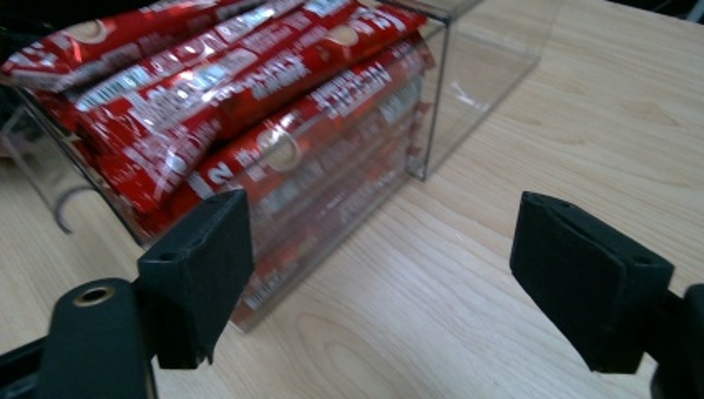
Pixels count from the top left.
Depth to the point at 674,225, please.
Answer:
21.5 cm.
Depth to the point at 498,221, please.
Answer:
22.1 cm.
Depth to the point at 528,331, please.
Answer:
18.0 cm.
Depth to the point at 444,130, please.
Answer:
22.5 cm.
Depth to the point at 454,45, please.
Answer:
17.4 cm.
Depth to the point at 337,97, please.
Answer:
15.0 cm.
